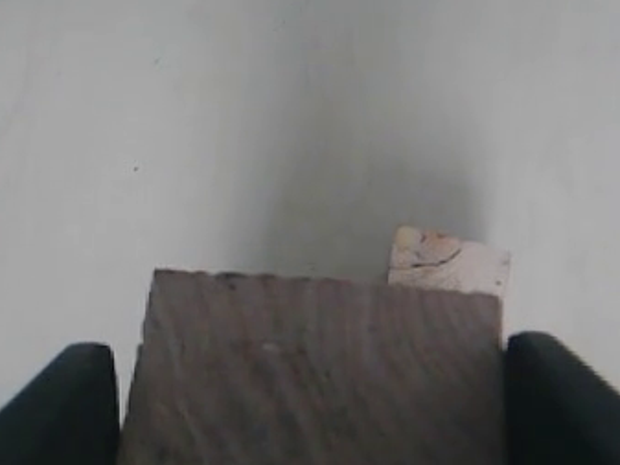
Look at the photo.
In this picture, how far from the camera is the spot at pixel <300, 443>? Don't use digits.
twelve centimetres
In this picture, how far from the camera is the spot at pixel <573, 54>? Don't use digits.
forty-one centimetres
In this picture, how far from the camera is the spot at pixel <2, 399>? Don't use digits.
thirty-two centimetres
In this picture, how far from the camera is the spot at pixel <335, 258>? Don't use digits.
thirty-five centimetres
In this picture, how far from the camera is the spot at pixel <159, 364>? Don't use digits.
twelve centimetres
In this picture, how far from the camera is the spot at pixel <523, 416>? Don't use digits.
ten centimetres
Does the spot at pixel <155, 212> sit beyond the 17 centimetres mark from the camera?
yep
